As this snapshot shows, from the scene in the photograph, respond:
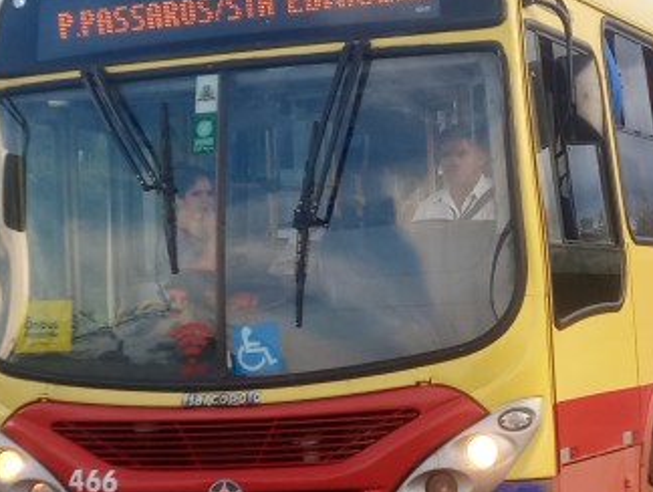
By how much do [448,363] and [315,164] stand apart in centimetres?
93

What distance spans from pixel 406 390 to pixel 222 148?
3.95 ft

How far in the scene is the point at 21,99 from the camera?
7783 millimetres

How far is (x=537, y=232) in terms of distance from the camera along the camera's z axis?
7.03m

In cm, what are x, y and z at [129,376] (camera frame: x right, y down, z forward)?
(-76, 50, 716)

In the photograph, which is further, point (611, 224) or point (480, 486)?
point (611, 224)

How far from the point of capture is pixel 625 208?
328 inches

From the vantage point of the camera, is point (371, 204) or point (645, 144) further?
point (645, 144)

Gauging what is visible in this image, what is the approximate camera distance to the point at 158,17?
7.59 metres

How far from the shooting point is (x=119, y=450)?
7.13 metres

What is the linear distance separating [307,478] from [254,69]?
163 cm

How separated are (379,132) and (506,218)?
59cm

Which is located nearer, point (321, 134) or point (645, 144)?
point (321, 134)

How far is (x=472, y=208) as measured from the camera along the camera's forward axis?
705 cm

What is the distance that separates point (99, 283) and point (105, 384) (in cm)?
42

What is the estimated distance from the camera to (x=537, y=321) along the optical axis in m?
6.95

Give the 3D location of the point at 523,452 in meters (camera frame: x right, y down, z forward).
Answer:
(0.73, 0.76, 6.85)

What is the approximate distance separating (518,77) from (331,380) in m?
1.37

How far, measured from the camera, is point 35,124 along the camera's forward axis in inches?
303

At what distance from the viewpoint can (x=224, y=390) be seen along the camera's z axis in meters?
6.96

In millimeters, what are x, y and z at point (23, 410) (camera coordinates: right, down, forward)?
(-1206, 653, 7371)
